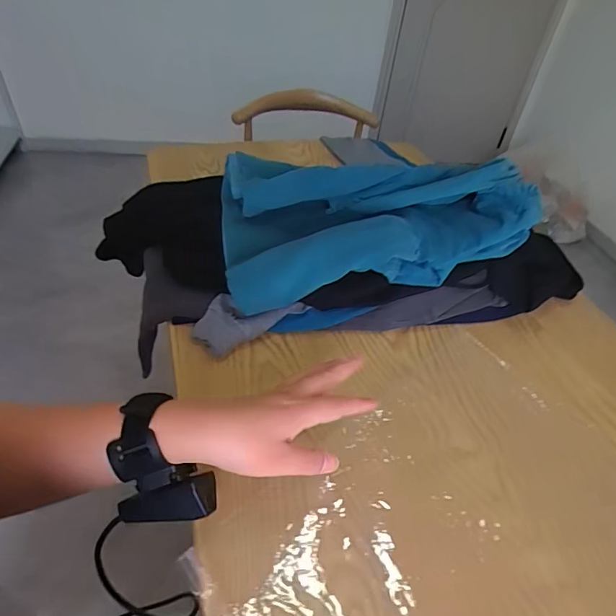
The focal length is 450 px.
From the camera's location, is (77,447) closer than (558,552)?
Yes

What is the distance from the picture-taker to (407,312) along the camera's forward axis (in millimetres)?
562

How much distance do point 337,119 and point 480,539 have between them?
1327 mm

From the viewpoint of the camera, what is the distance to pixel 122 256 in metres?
0.686

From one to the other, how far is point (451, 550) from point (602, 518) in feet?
0.477

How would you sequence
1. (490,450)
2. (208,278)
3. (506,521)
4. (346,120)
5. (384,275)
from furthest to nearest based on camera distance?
(346,120)
(208,278)
(384,275)
(490,450)
(506,521)

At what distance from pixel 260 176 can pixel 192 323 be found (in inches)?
8.42

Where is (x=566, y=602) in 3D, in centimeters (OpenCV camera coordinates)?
(20.5, 23.4, 35.5)

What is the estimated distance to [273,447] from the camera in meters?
0.330

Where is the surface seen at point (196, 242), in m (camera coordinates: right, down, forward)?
(-0.146, -0.085, 0.584)

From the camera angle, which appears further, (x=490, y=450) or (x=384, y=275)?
(x=384, y=275)

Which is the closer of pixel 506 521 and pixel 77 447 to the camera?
pixel 77 447

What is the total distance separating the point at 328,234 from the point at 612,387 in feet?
1.276

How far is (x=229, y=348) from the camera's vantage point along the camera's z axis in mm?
501

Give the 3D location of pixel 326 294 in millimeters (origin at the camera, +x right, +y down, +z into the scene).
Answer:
(22, -16, 529)

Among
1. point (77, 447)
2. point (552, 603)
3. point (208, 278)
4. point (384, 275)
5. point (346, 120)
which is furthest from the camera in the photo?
point (346, 120)

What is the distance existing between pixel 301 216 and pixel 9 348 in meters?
1.454

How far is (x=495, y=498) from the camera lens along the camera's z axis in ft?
1.350

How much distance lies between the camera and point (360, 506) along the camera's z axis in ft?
1.266

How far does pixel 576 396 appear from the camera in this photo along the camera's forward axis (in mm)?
515

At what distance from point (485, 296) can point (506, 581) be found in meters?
0.338

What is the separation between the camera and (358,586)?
34.2 cm

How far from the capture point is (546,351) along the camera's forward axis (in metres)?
0.575
